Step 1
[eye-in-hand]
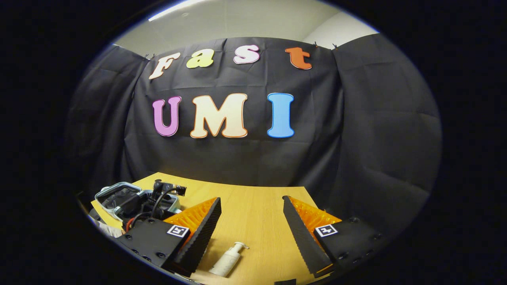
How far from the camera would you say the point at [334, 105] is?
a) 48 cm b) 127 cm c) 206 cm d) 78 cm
d)
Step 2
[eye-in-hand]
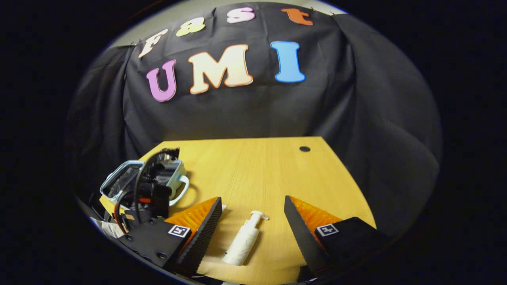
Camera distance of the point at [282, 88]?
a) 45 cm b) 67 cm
b)
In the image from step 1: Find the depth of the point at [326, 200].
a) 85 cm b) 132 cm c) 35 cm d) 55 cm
a)
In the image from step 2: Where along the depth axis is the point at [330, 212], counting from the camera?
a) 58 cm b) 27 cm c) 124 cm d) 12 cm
b)
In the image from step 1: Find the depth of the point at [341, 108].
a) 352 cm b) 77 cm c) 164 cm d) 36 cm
b)
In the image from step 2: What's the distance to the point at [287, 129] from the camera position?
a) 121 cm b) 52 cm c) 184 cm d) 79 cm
d)
